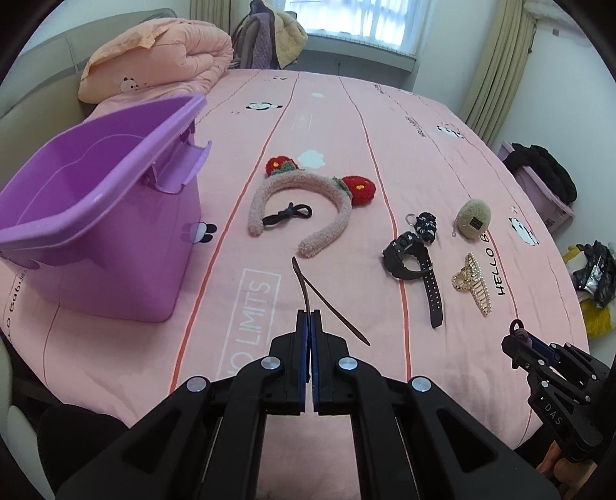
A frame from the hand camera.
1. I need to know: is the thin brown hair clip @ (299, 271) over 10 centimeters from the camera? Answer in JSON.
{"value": true}
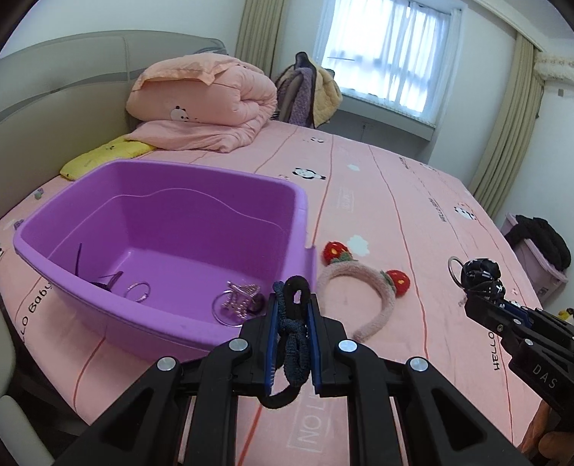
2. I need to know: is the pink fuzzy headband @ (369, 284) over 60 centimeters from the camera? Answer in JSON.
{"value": false}
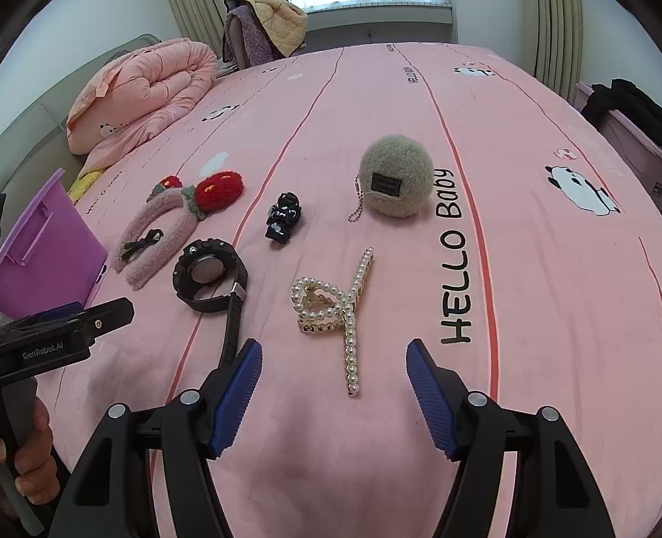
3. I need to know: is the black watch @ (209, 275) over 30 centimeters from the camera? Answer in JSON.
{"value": false}
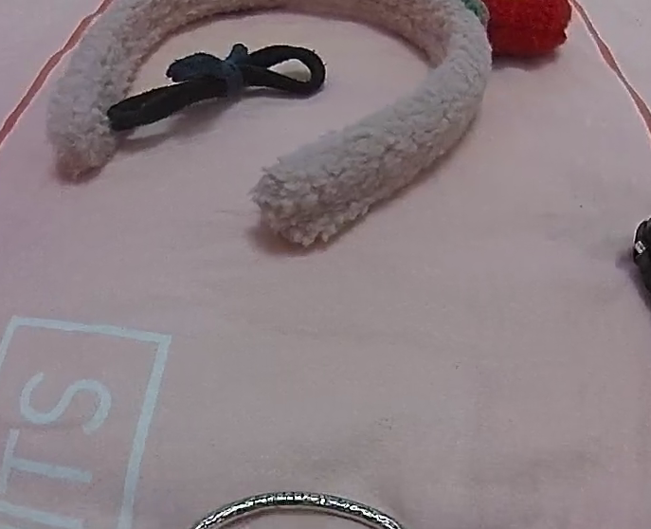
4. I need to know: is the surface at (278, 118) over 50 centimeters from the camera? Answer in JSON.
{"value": false}
